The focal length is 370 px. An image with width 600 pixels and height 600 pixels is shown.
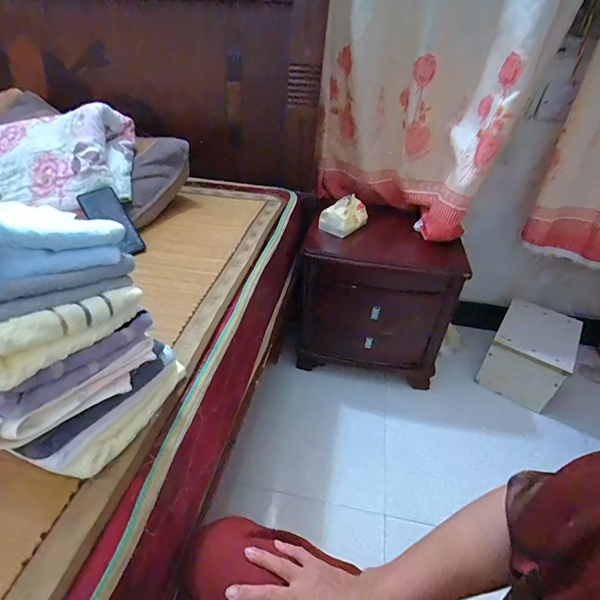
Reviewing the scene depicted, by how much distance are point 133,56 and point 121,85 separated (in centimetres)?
11.6

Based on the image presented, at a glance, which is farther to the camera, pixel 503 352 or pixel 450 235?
pixel 503 352

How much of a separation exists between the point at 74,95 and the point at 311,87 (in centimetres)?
86.2

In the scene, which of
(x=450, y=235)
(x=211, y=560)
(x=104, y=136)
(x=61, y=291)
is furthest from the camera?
(x=450, y=235)

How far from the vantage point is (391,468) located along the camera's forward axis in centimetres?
105.2

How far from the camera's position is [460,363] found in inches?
51.47

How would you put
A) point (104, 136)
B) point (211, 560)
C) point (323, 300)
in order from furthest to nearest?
1. point (323, 300)
2. point (104, 136)
3. point (211, 560)

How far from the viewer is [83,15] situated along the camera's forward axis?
1106 millimetres

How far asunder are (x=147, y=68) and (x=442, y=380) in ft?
4.707

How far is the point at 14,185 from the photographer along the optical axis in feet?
2.782

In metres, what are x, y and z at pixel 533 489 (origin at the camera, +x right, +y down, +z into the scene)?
(0.217, 0.176, 0.343)

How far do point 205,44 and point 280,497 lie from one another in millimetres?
1283

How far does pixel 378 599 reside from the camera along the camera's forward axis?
411 millimetres

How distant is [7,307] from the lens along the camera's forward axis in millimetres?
319

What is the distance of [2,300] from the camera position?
0.317 meters

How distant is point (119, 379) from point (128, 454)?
0.099m

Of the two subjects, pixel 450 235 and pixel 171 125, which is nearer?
pixel 450 235

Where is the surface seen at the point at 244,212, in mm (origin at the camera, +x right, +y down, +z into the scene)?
(-147, -231, 974)

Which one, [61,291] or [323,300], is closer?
[61,291]

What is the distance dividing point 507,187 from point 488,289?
14.56 inches

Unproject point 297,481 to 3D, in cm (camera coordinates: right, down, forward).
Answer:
(-0.7, 49.5, 100.2)

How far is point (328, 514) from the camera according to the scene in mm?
957

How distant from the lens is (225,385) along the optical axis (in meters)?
0.750
